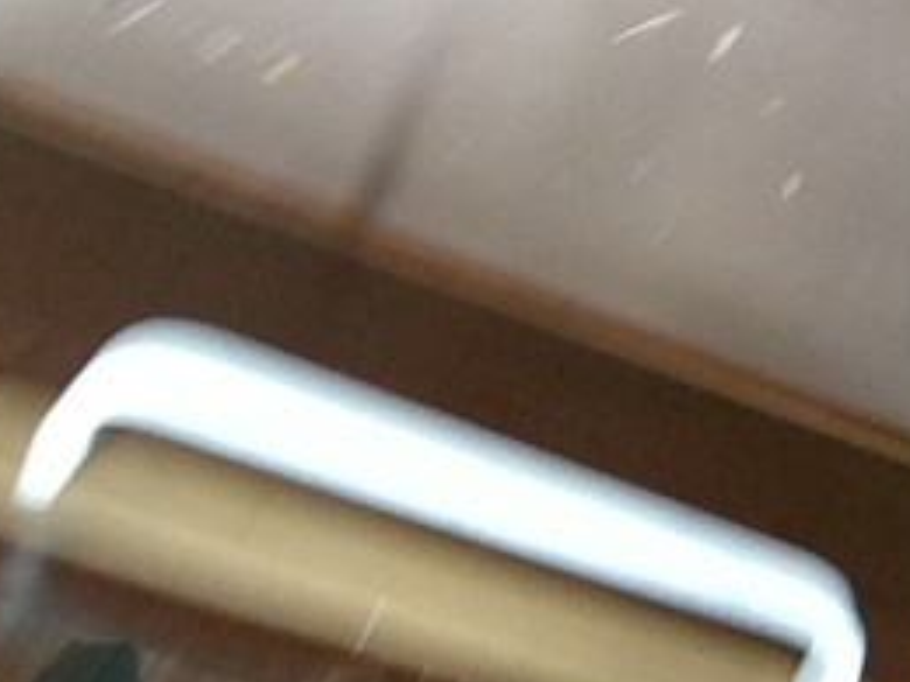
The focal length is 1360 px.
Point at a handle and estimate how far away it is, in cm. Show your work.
Location: (173, 379)
Edges: (60, 399), (862, 646)
Apparent size = √((862 − 60)² + (646 − 399)²) = 839 px
True size ≈ 15.7 cm
Depth = focal length × true size / apparent size = 1360 × 15.7 / 839 = 25.4 cm
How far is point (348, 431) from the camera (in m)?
0.251
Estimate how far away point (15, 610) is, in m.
0.222
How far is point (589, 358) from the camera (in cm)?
40.4
